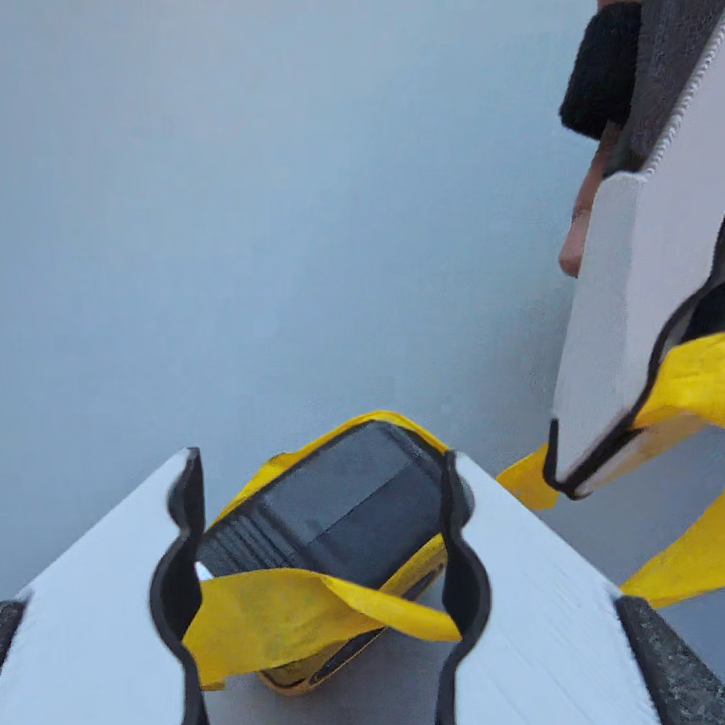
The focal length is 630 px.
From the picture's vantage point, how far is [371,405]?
27.5 centimetres

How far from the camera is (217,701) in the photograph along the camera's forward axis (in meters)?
0.212

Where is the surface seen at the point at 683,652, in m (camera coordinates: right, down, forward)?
(0.042, 0.038, 0.078)

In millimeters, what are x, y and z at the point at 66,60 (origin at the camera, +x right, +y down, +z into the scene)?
(-162, -153, 384)

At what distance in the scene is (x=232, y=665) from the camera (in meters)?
0.138

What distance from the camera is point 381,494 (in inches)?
6.49

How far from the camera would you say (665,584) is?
0.139 meters

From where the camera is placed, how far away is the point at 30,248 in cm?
32.0

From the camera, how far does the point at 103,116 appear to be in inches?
14.29

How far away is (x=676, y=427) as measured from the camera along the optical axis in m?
0.142

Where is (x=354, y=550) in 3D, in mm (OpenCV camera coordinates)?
(-2, 49, 154)

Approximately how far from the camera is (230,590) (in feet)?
0.461
